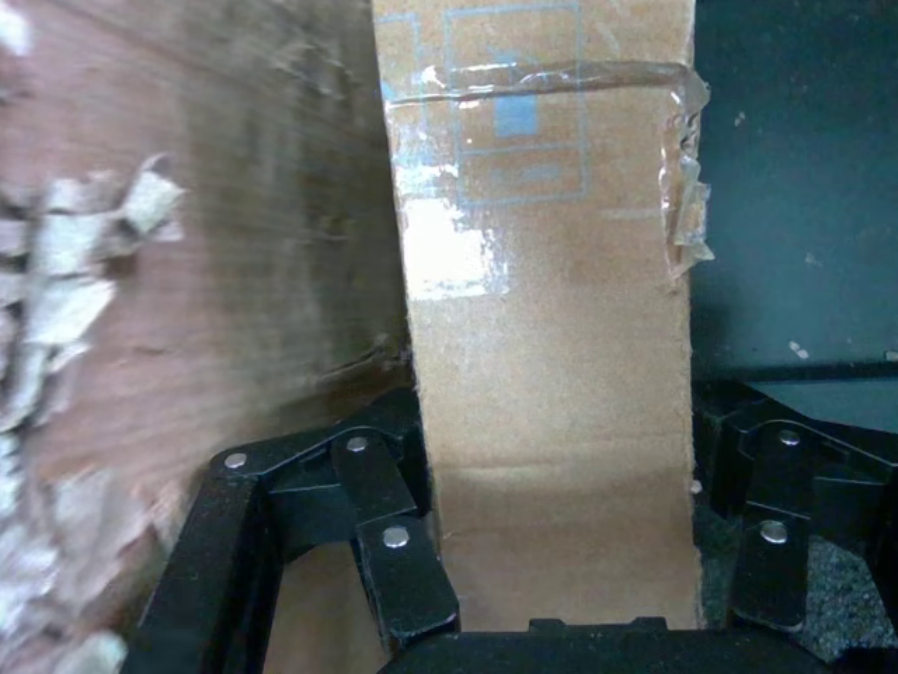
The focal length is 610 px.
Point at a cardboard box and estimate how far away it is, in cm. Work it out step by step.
Position in the image: (540, 91)
Opposite edges: (409, 315), (686, 311)
Span in the image = sqrt((686 - 409)**2 + (315 - 311)**2) = 277 px
True span ~ 5.4 cm
Distance = focal length * true span / span in the image = 610 * 5.4 / 277 = 11.9 cm
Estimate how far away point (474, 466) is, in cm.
12.3
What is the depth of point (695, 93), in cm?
11.3
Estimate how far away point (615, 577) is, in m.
0.125
